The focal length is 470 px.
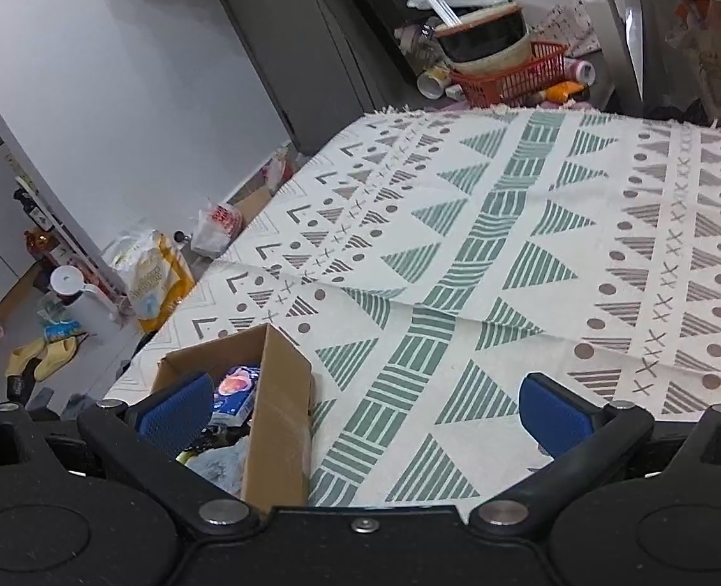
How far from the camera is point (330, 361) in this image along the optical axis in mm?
515

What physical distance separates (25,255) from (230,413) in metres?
2.388

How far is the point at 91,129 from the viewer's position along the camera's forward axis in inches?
49.20

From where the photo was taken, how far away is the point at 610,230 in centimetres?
45.8

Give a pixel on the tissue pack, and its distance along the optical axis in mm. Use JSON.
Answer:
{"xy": [237, 389], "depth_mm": 446}

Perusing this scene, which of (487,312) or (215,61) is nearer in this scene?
(487,312)

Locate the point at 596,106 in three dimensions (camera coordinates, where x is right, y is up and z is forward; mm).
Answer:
(396, 306, 681)

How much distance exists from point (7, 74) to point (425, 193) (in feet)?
4.151

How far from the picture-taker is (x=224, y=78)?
1.576 m

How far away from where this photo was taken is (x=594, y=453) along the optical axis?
7.1cm

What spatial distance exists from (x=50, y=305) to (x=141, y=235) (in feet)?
2.227

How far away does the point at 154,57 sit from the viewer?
134.0 centimetres

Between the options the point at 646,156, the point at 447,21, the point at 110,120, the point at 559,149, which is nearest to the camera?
the point at 646,156

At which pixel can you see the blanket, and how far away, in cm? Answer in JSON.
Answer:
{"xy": [543, 235], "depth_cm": 49.2}

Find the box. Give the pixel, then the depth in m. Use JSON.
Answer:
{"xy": [281, 401], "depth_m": 0.410}

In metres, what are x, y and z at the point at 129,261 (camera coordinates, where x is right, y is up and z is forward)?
(-0.684, 0.085, 1.295)

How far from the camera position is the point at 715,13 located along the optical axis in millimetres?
561

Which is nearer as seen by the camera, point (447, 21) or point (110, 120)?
point (447, 21)

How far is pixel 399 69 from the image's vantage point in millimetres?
910

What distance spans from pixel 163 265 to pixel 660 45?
1444mm
